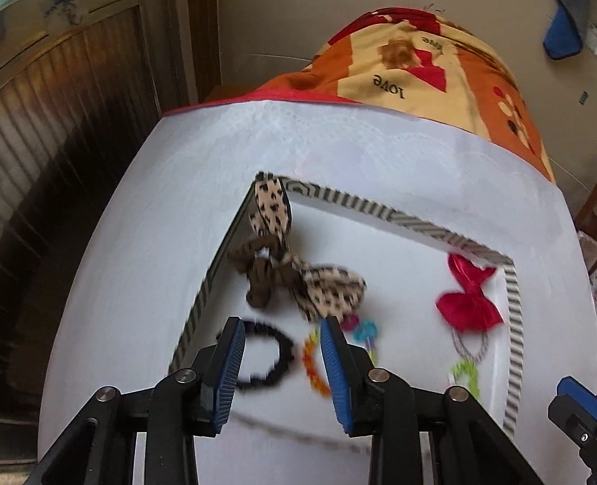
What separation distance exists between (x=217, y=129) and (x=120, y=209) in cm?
15.7

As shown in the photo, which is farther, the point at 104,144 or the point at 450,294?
the point at 104,144

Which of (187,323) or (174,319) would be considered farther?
(174,319)

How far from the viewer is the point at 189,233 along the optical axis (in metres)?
0.265

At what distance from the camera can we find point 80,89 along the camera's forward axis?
24.4 centimetres

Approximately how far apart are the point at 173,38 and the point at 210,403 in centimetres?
63.8

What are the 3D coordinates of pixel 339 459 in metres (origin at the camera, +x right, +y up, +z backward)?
(0.038, -0.181, -0.173)

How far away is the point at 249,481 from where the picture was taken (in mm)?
154

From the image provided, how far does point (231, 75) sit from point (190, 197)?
523 millimetres

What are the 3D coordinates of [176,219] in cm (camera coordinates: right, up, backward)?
(-13.0, 2.5, -27.1)

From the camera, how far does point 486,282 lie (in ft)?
0.930

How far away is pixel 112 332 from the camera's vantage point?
0.200 meters

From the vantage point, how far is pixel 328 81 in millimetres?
345

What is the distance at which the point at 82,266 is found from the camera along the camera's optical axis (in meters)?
0.225

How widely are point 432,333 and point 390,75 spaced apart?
35.7cm

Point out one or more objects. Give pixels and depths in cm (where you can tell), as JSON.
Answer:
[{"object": "black scrunchie", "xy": [270, 362], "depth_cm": 21.2}, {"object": "red bow", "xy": [466, 301], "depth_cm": 23.8}, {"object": "leopard bow scrunchie", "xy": [283, 272], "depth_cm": 21.3}, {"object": "striped-rim white tray", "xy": [411, 225], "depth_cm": 28.2}, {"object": "slatted wooden shutter", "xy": [18, 179]}]

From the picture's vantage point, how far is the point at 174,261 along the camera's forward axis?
9.74 inches

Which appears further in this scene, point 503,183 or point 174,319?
point 503,183
